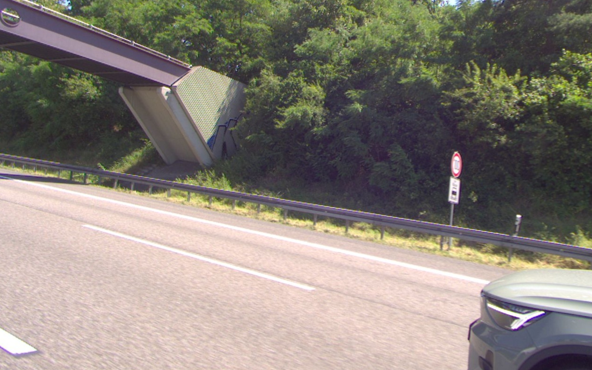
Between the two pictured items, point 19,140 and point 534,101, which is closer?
point 534,101

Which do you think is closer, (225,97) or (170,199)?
(170,199)

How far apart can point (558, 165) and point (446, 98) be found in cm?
590

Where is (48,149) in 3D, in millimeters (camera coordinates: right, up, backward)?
(-18388, 2525, -37182)

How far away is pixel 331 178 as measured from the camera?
72.2ft

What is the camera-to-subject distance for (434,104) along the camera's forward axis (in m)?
19.2

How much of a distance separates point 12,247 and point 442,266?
8246mm

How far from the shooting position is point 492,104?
16.3 meters

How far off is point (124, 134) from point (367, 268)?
3164cm

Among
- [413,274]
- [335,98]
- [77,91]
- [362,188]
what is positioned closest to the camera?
[413,274]

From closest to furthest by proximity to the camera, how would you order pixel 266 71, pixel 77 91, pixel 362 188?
pixel 362 188 → pixel 266 71 → pixel 77 91

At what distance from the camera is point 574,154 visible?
15.0 metres

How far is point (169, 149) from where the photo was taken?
28.8 m

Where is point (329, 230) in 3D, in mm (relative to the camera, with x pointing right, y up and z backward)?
(1142, -1481, -15455)

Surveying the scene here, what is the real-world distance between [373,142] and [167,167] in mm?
13920

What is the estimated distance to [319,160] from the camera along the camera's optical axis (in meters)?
21.7

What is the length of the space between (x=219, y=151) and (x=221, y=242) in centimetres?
1719

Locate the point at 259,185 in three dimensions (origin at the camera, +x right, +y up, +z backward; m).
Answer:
(-1.69, -0.05, -22.67)

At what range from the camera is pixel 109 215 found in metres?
13.0

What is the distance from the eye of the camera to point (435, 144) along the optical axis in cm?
1859

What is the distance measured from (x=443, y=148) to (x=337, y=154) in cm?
473

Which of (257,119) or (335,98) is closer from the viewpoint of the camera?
(335,98)

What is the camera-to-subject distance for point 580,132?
15.1 metres
